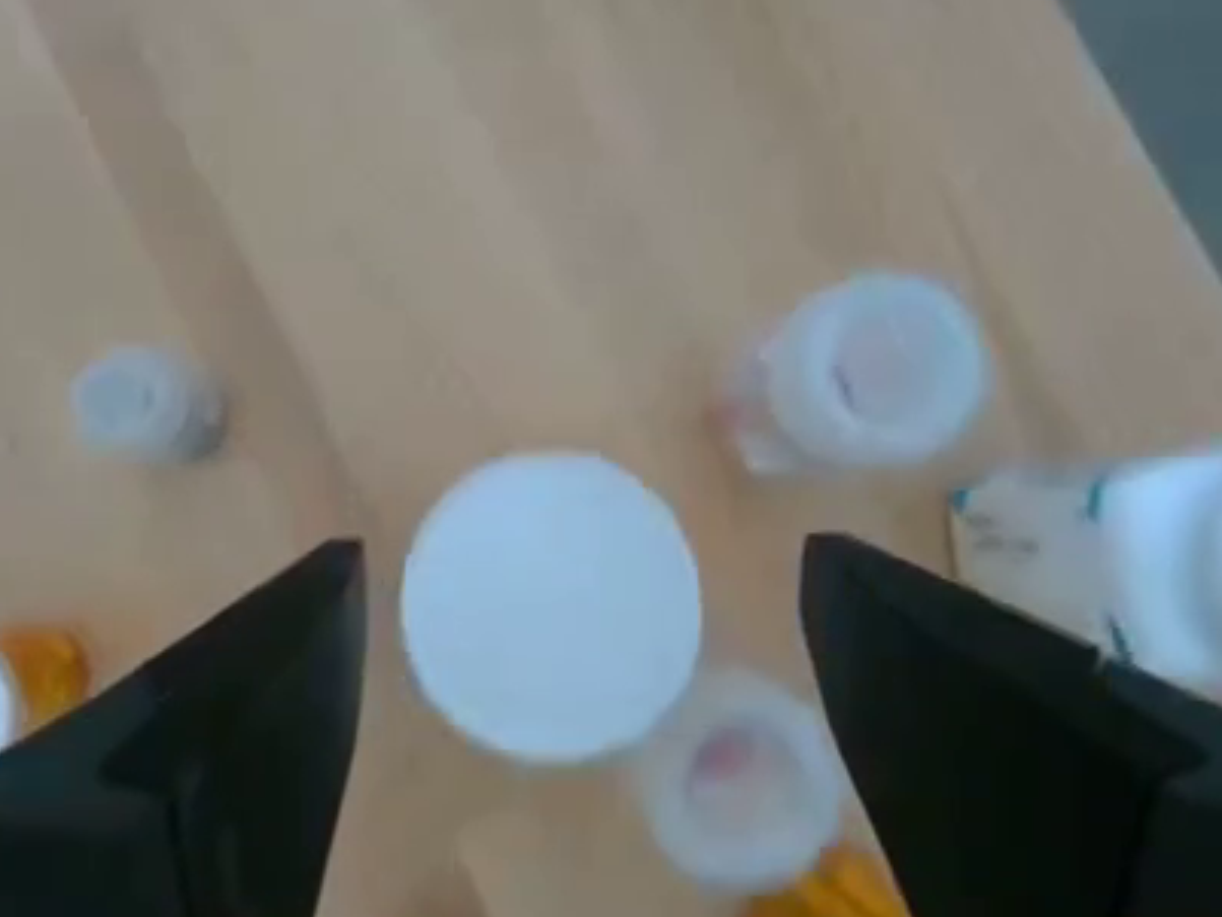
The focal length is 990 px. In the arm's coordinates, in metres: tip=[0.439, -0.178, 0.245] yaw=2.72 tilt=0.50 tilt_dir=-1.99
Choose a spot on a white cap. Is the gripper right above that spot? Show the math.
White cap: at (550, 604)
Going straight down, the gripper lands at: (577, 583)
Gap right in the image: about -0.004 m
Gap up in the image: about -0.003 m
Image right, in the arm's axes = (cos(yaw), sin(yaw)) = (cos(2.72), sin(2.72)) = (-0.912, 0.409)
Image up, in the arm's axes = (-sin(yaw), cos(yaw)) = (-0.409, -0.912)
Move = gap right * image right + gap up * image up = -0.004 * (-0.912, 0.409) + (-0.003) * (-0.409, -0.912) = (0.005, 0.001) m
New position = tip + move = (0.439, -0.178) + (0.005, 0.001) = (0.444, -0.177) m
Distance to move = sqrt(0.005^2 + 0.001^2) = 0.005 m
Lined up (within 0.02 m)? 0.005 < 0.02, so yes
